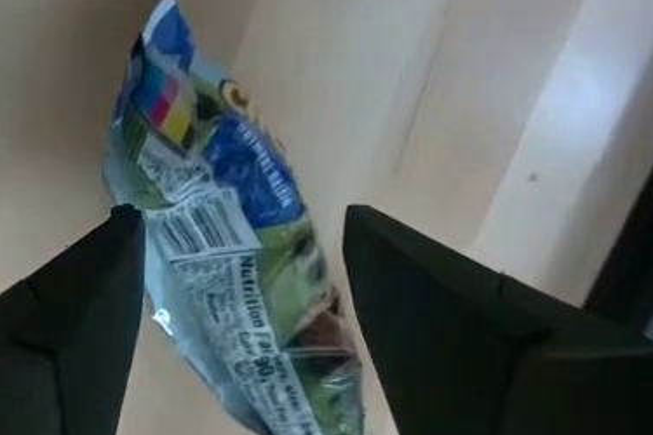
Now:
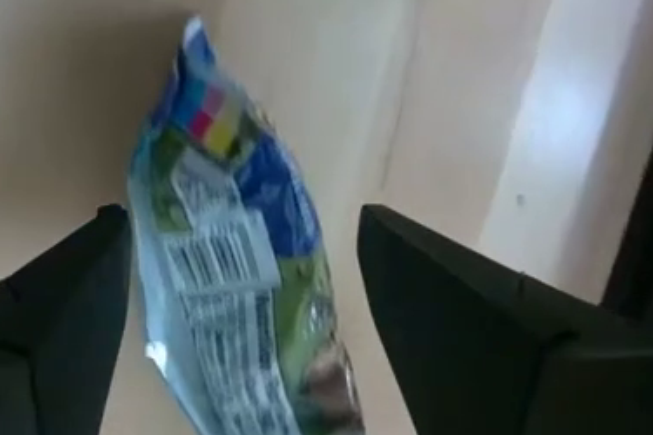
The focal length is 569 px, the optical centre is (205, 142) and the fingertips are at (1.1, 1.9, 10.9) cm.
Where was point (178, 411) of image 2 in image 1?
[185, 365]
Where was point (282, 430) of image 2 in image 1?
[280, 376]
